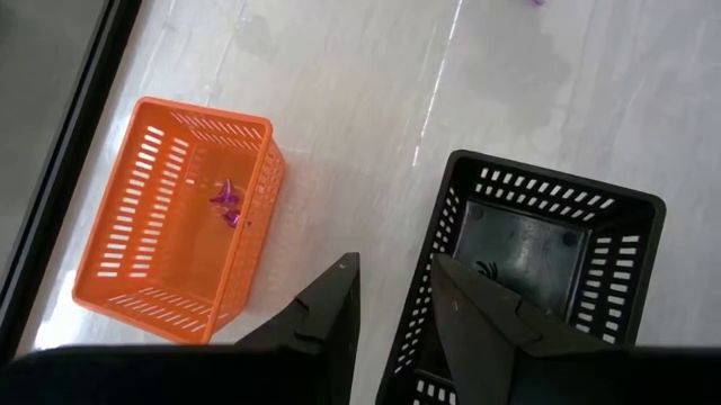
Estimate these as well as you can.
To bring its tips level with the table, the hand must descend 156 millimeters.
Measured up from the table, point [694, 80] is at 0 millimeters.
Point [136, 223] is 31 millimeters above the table.
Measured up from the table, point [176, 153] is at 17 millimeters.
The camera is 266 millimeters above the table.
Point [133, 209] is 37 millimeters above the table.
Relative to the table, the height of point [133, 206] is 38 millimeters.
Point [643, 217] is 48 millimeters above the table.
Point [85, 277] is 56 millimeters above the table.
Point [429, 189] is 0 millimeters above the table.
